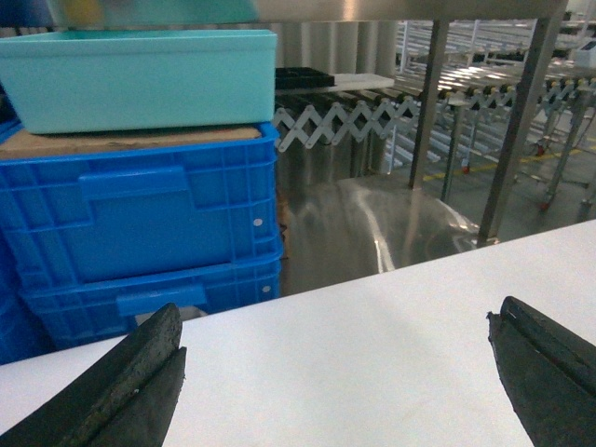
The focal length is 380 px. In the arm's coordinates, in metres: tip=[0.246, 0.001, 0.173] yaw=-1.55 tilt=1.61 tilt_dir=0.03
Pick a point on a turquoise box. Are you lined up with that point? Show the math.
Turquoise box: pixel (141, 78)
Where the gripper would land if lowered vertically: below the picture
Offset right in the picture ≈ -0.187 m
Offset up in the picture ≈ 0.358 m
Picture right, in the arm's axes = (cos(yaw), sin(yaw)) = (cos(-1.55), sin(-1.55)) = (0.021, -1.000)
Picture up, in the arm's axes = (-sin(yaw), cos(yaw)) = (1.000, 0.021)
Move = offset right × picture right + offset up × picture up = -0.187 × (0.021, -1.000) + 0.358 × (1.000, 0.021) = (0.354, 0.195) m
Goal = tip + move = (0.246, 0.001) + (0.354, 0.195) = (0.600, 0.196) m
Length of the move = √(0.354² + 0.195²) = 0.404 m
Lined up (within 0.02 m)? 0.404 ≥ 0.02, so no
